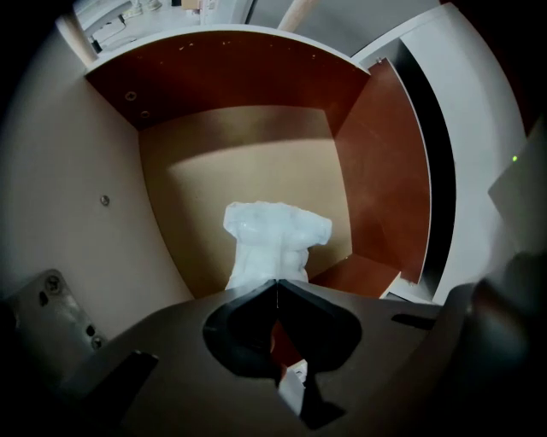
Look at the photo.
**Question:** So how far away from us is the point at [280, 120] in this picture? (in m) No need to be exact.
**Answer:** 0.15

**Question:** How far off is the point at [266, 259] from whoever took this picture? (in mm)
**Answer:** 113

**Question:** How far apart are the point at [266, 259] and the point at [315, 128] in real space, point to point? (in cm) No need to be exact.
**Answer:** 20

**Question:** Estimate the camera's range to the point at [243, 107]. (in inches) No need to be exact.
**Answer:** 5

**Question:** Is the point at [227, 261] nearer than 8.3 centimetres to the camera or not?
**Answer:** No

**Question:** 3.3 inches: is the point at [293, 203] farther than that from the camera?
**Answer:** Yes

